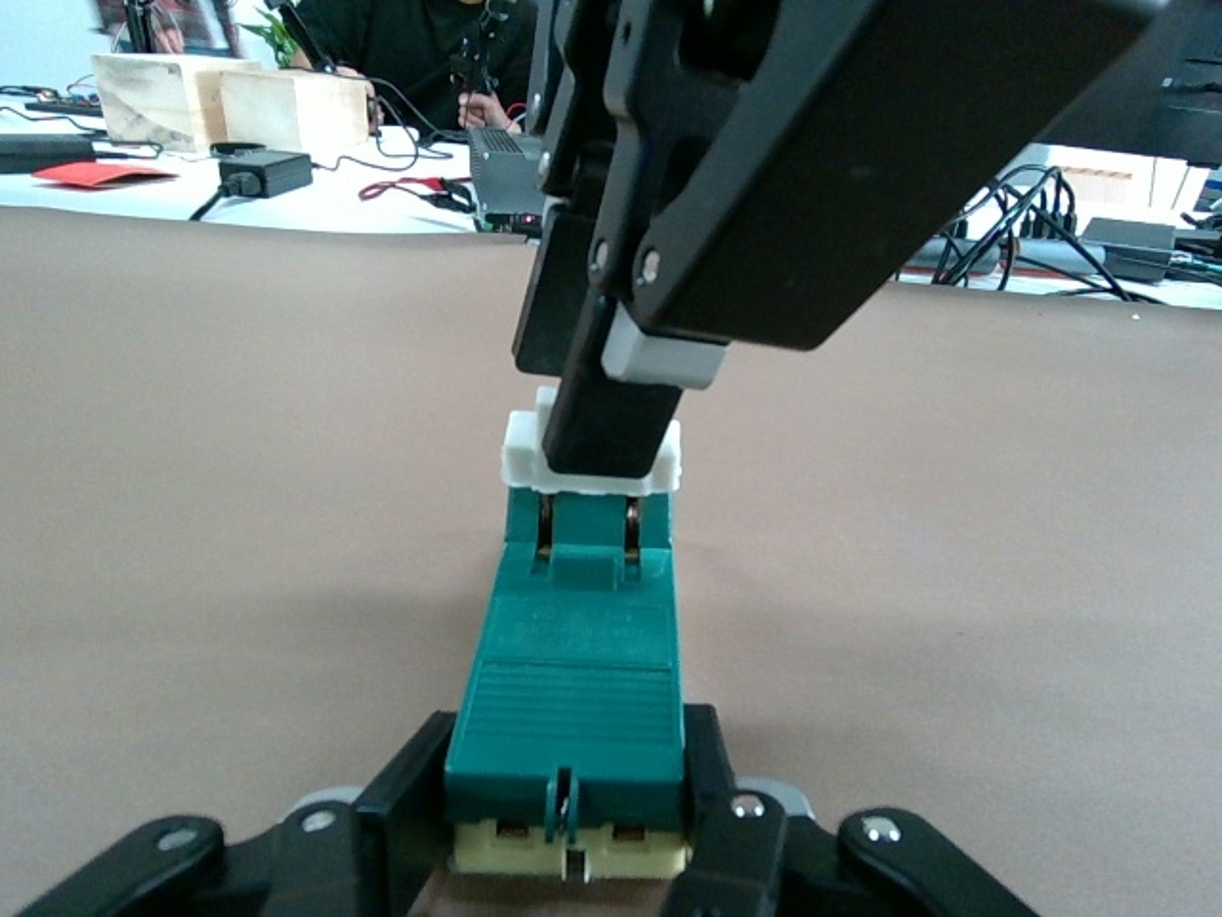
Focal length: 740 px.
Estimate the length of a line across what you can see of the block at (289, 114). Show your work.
Physical size ≈ 18.9 cm
Endpoints: (226, 114), (367, 114)
Apparent size = 367 − 226 = 141 px
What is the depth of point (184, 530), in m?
0.224
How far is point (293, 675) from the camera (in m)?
0.177
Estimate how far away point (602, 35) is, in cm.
14.1
